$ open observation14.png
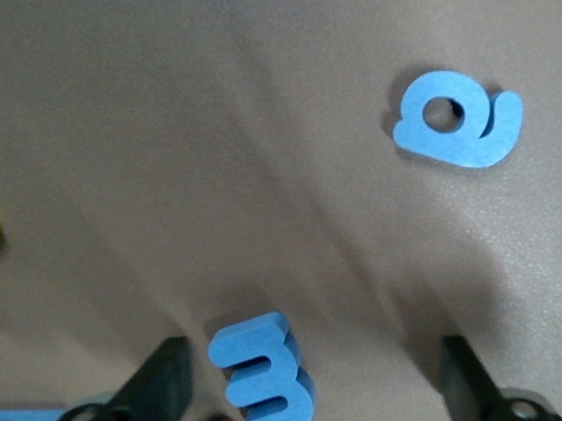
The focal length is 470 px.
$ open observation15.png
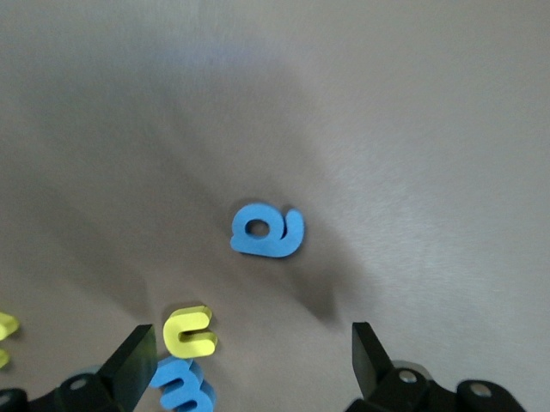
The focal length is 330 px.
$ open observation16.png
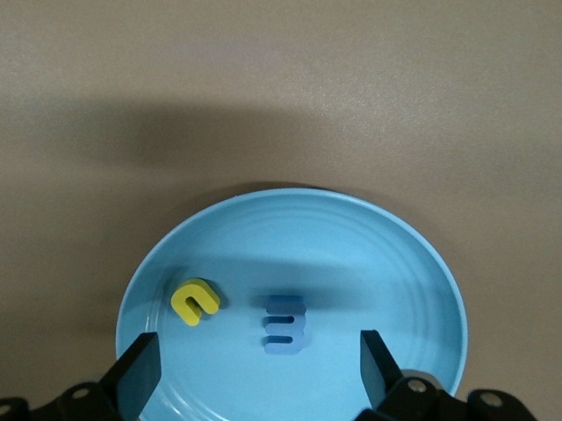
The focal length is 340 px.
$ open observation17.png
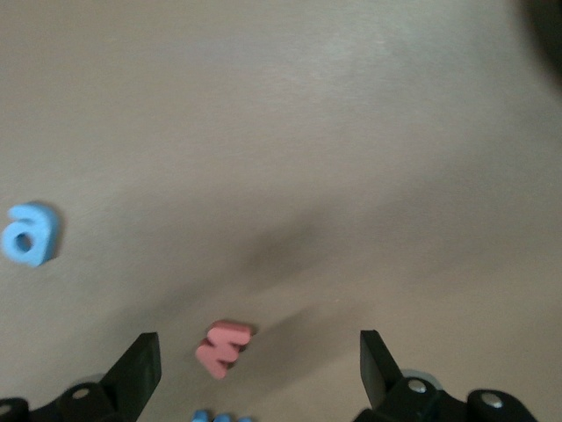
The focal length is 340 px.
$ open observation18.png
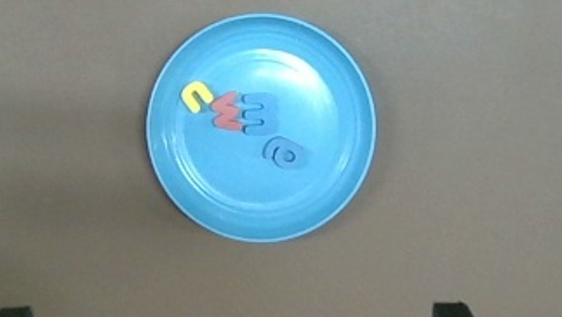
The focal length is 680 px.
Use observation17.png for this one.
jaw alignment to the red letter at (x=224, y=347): Left by 2.5 cm, then down by 2.8 cm
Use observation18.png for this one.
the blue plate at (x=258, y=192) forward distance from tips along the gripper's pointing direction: 42.8 cm
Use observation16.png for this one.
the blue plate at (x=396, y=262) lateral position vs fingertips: Right by 7.6 cm
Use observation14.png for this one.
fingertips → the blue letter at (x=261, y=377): 3.0 cm
